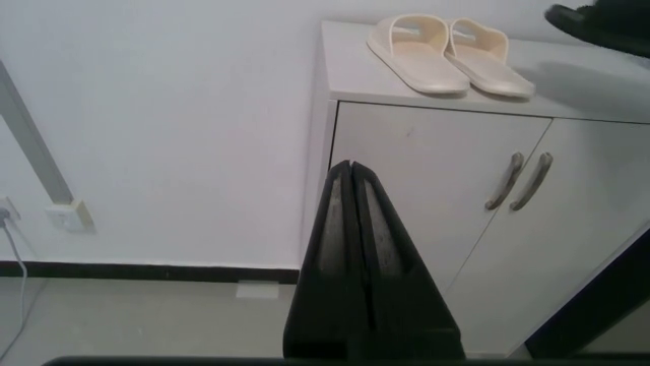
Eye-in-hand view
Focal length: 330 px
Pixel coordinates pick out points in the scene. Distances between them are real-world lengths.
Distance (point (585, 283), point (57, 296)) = 114.2 centimetres
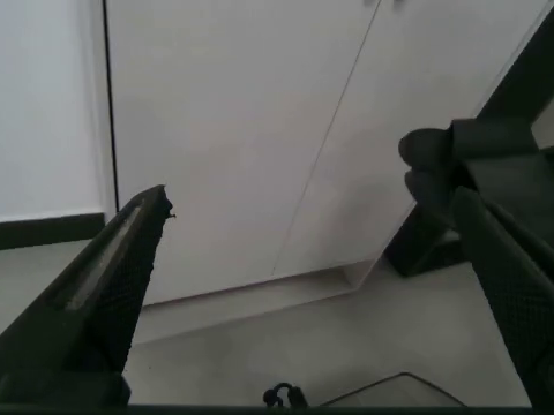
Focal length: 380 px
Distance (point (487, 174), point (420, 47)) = 19.6 centimetres
